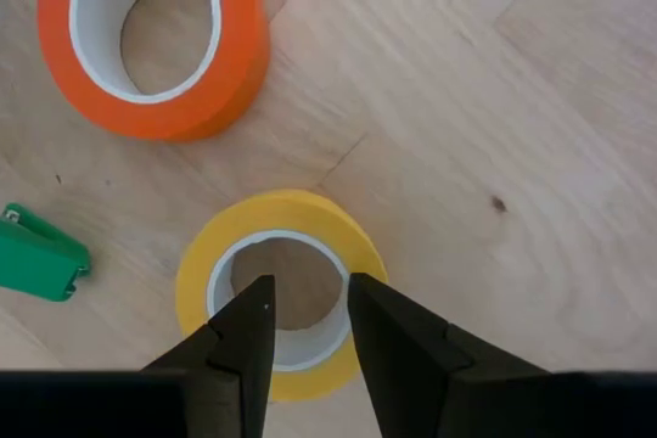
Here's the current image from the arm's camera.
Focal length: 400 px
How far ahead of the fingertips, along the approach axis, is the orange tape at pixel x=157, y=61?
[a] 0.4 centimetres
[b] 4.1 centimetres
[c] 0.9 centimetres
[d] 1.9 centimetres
[d]
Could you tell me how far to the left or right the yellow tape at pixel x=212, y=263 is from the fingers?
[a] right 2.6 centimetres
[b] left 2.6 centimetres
[b]
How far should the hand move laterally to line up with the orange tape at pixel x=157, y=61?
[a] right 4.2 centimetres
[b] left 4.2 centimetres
[b]
